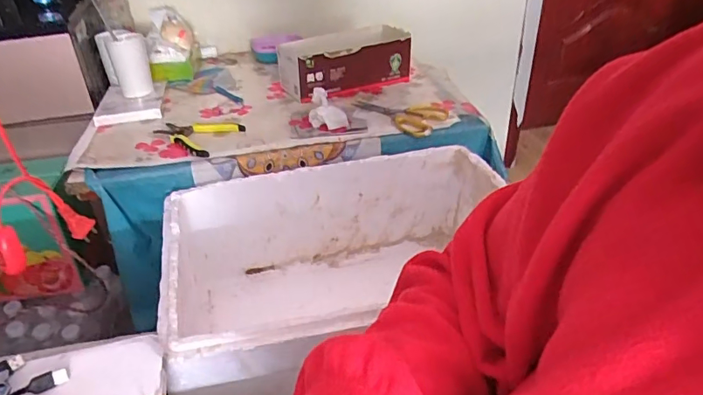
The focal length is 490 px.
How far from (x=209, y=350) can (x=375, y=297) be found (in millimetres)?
408

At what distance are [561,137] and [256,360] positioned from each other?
40.3cm

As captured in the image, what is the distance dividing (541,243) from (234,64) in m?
1.048

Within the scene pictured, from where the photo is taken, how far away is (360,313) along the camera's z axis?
0.559 metres

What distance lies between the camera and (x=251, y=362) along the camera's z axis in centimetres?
53.8

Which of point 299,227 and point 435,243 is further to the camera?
point 435,243

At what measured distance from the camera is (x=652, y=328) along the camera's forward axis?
196 millimetres

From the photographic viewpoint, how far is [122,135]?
85.7cm

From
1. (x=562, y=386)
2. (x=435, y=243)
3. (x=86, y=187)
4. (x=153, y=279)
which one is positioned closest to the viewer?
(x=562, y=386)

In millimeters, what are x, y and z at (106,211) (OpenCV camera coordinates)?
(-405, 24, 786)

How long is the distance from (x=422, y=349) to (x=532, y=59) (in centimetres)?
158.0

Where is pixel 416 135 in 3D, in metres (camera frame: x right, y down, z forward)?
(0.110, -0.107, 0.857)

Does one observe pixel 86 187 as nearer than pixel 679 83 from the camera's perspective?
No

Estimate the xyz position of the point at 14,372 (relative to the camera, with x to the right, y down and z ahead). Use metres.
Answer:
(-0.335, 0.174, 0.467)

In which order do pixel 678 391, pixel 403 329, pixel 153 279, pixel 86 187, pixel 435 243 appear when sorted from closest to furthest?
pixel 678 391, pixel 403 329, pixel 86 187, pixel 153 279, pixel 435 243

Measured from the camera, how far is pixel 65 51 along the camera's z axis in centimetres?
87.0

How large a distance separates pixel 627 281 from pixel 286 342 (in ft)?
1.299

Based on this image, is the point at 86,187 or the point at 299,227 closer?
the point at 86,187

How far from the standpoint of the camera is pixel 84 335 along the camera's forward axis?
91.7 centimetres

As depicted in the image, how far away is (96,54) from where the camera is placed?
1008 millimetres

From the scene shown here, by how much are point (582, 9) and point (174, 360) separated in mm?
1827

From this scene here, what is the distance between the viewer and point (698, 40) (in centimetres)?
24.3

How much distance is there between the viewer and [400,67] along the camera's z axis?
1.045m
